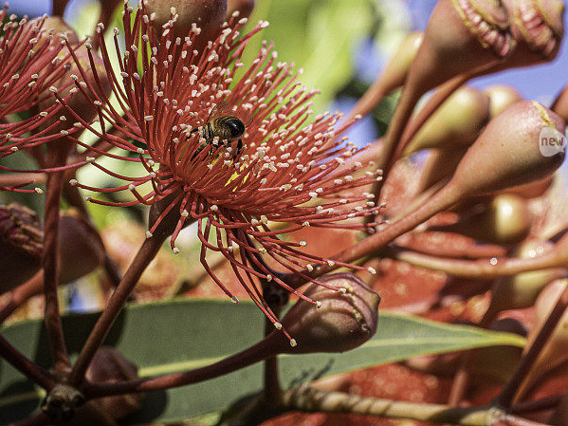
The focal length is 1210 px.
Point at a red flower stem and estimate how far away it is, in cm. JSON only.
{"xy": [53, 273], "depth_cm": 14.1}
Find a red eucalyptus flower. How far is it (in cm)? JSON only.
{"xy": [218, 170], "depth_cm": 14.2}
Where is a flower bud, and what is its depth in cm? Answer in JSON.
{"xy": [512, 150], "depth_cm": 14.3}
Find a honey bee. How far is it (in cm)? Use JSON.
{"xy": [222, 128], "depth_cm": 14.3}
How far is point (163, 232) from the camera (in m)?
0.136
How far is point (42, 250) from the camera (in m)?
0.144
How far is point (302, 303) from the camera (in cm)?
13.6
